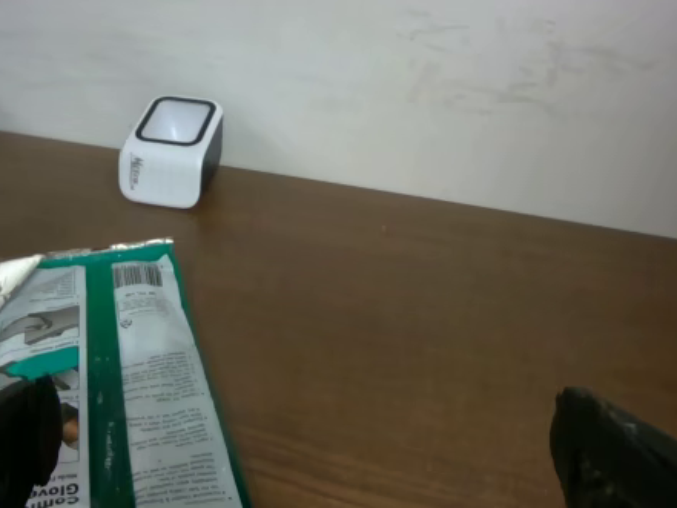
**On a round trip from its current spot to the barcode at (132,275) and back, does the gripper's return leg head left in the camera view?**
no

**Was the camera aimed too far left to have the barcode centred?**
no

